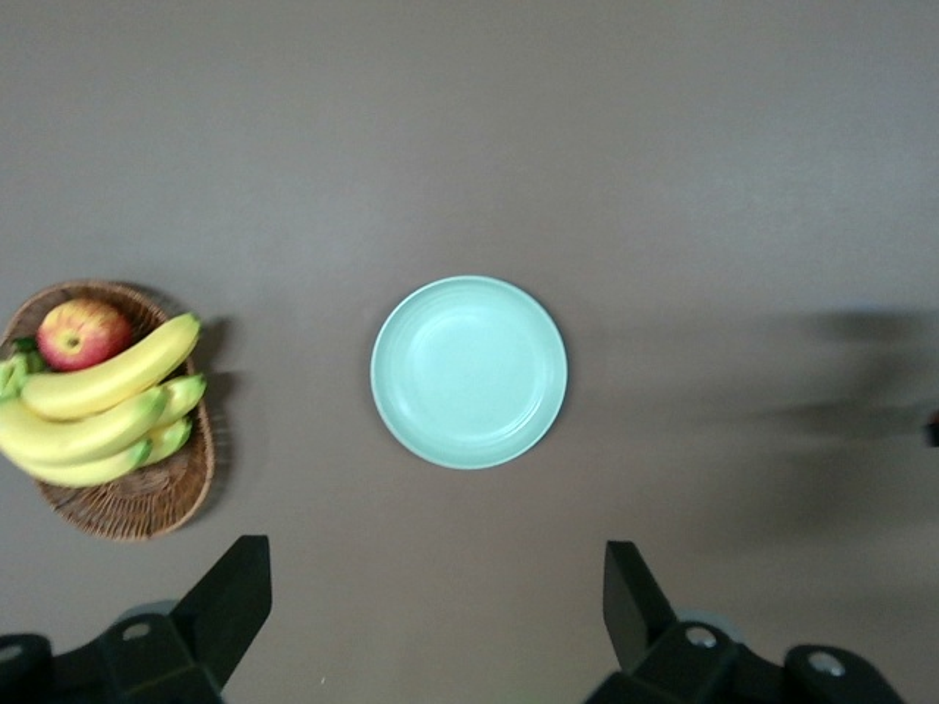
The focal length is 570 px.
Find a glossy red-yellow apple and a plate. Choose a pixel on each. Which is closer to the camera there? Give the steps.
Glossy red-yellow apple: at (82, 330), depth ≈ 53.6 cm
Plate: at (467, 355), depth ≈ 59.8 cm
Compare the depths: 53.6 < 59.8
Closer to the camera: glossy red-yellow apple
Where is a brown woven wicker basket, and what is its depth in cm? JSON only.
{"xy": [144, 505], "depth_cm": 62.4}
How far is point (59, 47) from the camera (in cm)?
56.4
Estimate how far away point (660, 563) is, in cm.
63.2
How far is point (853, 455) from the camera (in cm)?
60.8
